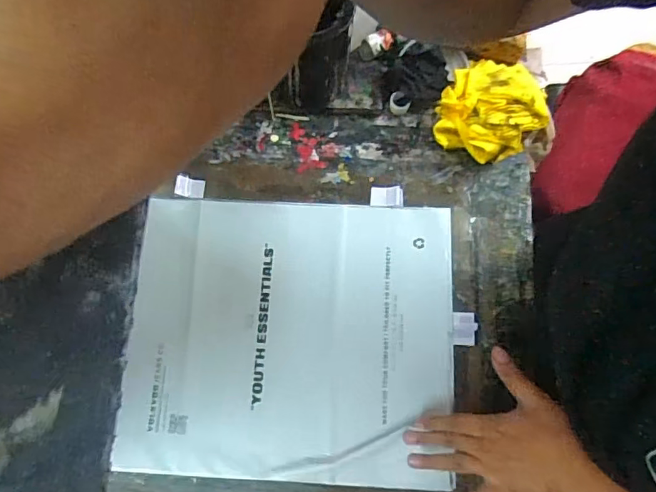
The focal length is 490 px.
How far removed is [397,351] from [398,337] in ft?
0.058

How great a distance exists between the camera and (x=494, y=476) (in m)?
0.498

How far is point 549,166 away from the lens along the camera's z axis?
0.952m

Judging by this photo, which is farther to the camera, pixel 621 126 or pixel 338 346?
pixel 621 126

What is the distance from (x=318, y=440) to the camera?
563mm

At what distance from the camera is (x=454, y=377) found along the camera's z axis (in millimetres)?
590

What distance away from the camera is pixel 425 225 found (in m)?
0.640

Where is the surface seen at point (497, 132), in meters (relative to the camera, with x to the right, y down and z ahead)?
(0.212, -0.142, 0.623)

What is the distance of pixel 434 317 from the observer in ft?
2.013

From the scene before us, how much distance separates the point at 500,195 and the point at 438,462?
34.7 cm

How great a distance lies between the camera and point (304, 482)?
0.553 metres

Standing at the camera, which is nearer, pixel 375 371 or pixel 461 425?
pixel 461 425

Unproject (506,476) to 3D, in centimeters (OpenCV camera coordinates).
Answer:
(18.0, 23.4, 49.0)

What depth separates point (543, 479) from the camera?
46.8 cm

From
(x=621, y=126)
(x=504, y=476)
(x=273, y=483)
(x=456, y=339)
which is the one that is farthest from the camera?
(x=621, y=126)

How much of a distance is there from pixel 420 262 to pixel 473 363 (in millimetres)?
140

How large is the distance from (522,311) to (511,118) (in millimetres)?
243

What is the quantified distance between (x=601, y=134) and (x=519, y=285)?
450mm

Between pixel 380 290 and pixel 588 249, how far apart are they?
25.7cm

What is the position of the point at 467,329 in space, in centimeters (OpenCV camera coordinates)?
(17.2, 10.4, 60.3)

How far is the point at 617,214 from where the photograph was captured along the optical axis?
0.592 meters

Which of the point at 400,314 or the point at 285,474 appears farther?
the point at 400,314

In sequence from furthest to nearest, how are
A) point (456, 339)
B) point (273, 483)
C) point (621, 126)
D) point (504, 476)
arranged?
point (621, 126) → point (456, 339) → point (273, 483) → point (504, 476)
